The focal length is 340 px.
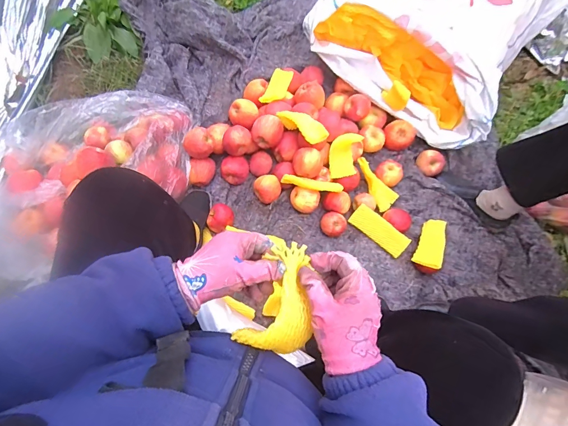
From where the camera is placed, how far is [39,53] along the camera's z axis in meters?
1.010

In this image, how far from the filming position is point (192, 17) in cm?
97.6

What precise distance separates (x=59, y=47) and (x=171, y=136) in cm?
53.7

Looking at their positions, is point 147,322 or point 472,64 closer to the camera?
point 147,322

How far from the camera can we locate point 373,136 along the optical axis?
3.311 ft

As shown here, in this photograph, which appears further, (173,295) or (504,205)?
(504,205)

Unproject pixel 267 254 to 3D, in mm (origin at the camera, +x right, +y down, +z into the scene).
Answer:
(-20, 46, 376)

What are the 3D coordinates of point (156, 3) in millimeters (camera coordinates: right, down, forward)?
(-433, -708, 1106)

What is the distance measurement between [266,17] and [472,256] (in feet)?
3.197

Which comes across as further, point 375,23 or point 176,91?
point 176,91

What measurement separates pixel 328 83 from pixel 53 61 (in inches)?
34.24

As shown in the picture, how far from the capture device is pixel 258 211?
3.103ft

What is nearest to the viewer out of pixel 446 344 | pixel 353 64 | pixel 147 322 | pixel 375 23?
pixel 147 322

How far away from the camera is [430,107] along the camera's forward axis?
1.035 m

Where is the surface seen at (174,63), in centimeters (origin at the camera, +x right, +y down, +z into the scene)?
(-34.1, -46.2, 101.9)

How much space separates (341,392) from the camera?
0.310 m

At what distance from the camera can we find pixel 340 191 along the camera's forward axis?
90.6cm

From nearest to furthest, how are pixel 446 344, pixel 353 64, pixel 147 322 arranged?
pixel 147 322
pixel 446 344
pixel 353 64

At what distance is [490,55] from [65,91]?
1.188 metres

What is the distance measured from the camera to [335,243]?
0.928 m

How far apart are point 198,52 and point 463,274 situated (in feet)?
3.222

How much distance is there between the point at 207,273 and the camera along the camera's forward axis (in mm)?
338
